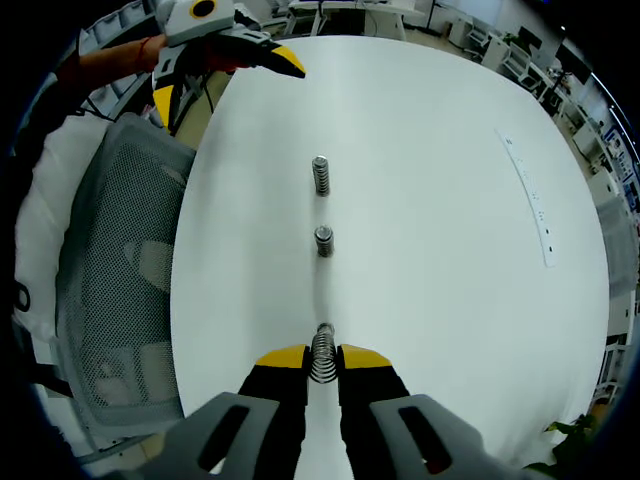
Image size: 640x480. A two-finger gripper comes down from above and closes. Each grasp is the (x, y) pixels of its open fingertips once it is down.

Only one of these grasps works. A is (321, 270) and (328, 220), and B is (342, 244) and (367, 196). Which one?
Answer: A

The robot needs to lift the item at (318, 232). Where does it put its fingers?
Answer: [[306, 247], [344, 241]]

